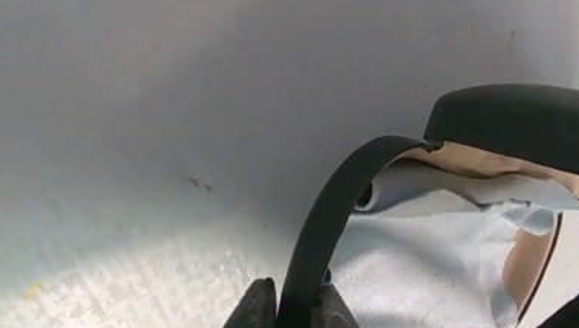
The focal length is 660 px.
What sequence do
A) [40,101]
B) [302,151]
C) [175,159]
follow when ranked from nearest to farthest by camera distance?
[40,101] < [175,159] < [302,151]

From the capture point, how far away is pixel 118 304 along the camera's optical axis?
0.153 metres

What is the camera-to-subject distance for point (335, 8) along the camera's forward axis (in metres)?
0.155

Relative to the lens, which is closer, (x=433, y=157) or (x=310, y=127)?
(x=433, y=157)

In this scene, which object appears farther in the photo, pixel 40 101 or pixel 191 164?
pixel 191 164

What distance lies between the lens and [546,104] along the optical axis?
0.116 m

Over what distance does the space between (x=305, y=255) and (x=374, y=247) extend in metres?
0.029

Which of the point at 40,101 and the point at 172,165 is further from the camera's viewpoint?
the point at 172,165

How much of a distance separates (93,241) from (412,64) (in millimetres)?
94

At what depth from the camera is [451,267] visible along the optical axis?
18.1 cm

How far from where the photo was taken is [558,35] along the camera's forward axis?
212 millimetres

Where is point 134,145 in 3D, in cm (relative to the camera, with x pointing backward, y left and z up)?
(-13.9, 3.3, 0.4)

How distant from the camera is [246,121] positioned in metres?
0.153

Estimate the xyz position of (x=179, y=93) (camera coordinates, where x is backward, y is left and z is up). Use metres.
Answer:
(-0.140, 0.023, 0.015)

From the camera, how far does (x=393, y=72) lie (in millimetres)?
175

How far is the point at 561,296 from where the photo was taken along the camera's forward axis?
0.309m

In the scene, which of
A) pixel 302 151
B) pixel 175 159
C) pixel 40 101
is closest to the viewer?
pixel 40 101

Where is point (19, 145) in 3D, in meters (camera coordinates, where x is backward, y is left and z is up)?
(-0.125, 0.051, 0.003)

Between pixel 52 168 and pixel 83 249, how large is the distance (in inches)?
0.83

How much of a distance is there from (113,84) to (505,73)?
0.413 ft

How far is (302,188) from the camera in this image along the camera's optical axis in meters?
0.173

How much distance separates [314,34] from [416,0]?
0.032m

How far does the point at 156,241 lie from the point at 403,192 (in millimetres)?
58
